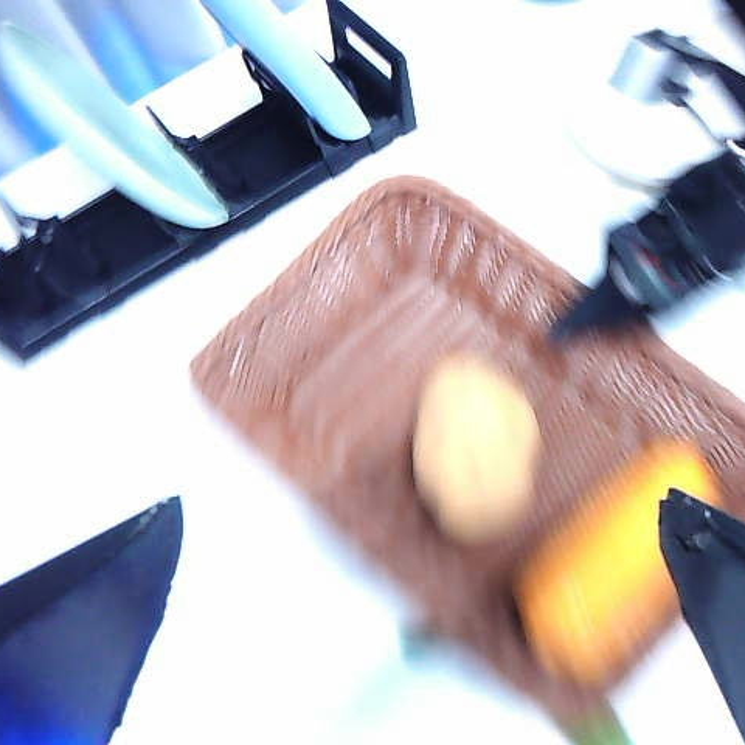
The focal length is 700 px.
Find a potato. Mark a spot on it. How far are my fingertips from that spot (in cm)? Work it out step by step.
Where the fingertips would meet: at (424, 515), depth ≈ 13.3 cm
Potato: at (475, 443), depth ≈ 41.2 cm
Ahead = object depth - fingertip depth = 41.2 - 13.3 = 27.9 cm
Right of the fingertips ≈ 3.0 cm
Down from the fingertips ≈ 1.4 cm
Distance = √(ahead² + right² + down²) = √(27.9² + 3.0² + 1.4²) = 28.1 cm
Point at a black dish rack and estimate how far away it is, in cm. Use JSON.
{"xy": [87, 258], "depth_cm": 60.2}
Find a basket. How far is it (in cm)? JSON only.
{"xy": [384, 311], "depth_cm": 53.8}
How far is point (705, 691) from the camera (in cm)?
9.2
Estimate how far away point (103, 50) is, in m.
0.66
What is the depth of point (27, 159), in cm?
70.7
